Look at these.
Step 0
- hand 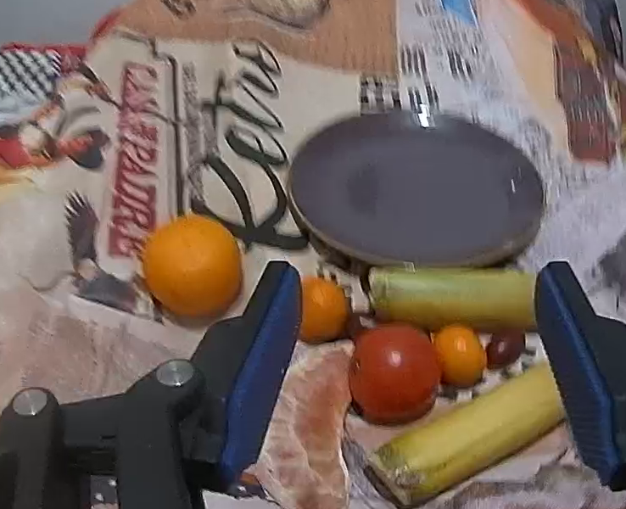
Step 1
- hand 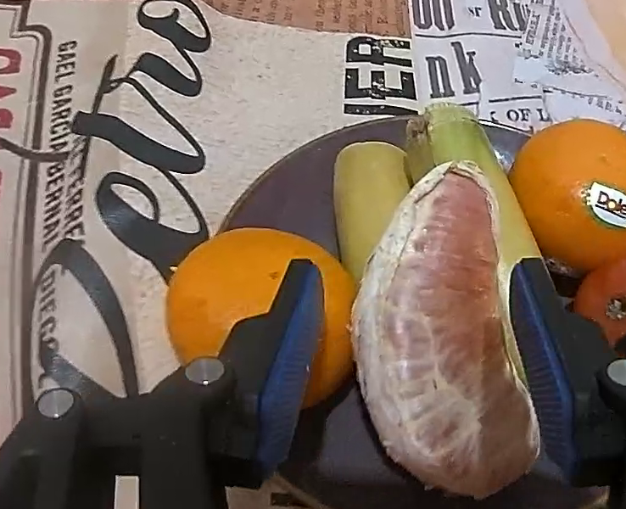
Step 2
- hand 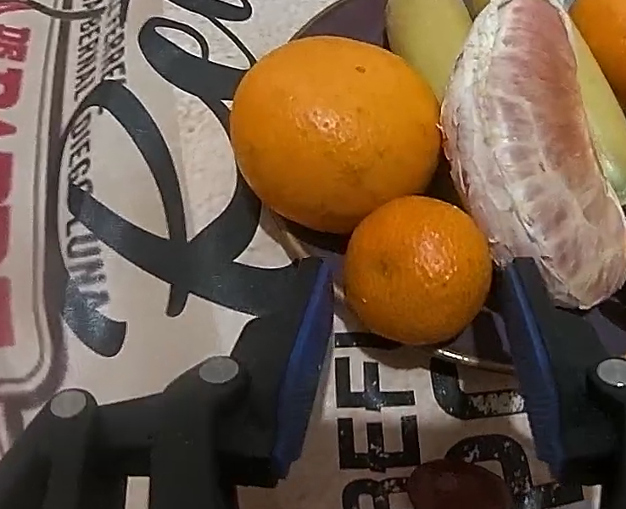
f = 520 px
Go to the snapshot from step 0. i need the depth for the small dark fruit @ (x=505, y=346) ~28.8 cm
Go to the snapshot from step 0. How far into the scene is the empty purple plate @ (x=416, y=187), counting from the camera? ~39.6 cm
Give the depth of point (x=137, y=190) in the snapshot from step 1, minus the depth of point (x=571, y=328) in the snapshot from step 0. 14.0 cm
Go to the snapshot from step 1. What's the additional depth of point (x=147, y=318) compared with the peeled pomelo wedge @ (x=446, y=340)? ~6.0 cm
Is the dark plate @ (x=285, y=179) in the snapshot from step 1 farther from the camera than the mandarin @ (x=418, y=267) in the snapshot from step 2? Yes
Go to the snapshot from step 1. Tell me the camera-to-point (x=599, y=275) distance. ~16.3 cm
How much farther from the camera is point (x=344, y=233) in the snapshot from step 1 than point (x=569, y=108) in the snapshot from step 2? 6.8 cm
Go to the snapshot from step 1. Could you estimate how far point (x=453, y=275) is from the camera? ~14.8 cm
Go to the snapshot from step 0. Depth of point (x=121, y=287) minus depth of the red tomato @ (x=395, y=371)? ~7.2 cm
